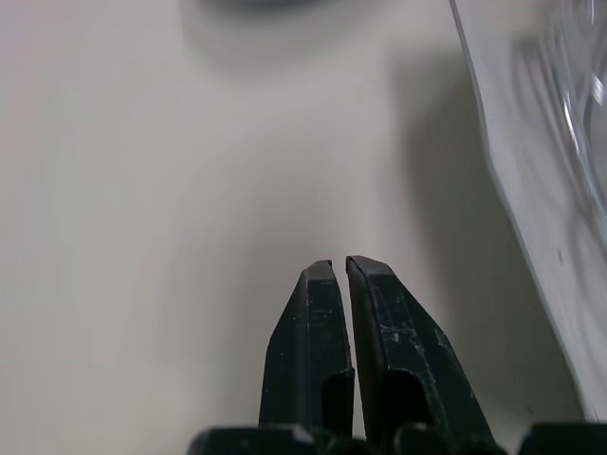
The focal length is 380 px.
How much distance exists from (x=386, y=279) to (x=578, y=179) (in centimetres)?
9.6

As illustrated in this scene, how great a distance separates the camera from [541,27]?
0.14 meters

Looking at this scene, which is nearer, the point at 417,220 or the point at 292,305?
the point at 292,305

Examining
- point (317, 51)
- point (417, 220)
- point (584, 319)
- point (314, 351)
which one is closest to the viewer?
point (314, 351)

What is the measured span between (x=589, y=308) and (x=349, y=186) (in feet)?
0.32

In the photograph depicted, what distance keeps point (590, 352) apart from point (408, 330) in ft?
0.29

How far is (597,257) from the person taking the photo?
0.398 ft

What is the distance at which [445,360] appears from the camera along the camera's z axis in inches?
2.46

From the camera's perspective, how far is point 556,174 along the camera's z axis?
13.1 centimetres

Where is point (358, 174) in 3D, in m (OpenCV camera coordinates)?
(0.024, -0.024, 0.164)

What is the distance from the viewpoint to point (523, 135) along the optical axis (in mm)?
138

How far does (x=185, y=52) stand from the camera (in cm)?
23.3

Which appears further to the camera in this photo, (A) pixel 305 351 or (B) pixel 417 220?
(B) pixel 417 220

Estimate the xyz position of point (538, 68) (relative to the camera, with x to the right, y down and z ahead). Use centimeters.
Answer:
(8.9, -6.1, 13.9)

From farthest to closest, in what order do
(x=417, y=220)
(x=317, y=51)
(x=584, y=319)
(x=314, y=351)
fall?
(x=317, y=51), (x=417, y=220), (x=584, y=319), (x=314, y=351)

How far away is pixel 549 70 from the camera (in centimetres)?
13.7

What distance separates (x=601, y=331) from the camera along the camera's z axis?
0.380ft

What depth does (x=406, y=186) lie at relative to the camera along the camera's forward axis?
15.4 cm

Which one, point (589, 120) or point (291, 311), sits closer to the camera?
point (291, 311)

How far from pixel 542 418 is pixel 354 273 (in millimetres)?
82

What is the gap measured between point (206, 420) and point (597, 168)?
0.19m

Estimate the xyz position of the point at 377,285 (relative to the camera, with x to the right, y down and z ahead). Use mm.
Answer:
(15, 11, 77)

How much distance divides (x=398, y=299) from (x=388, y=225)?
84 millimetres
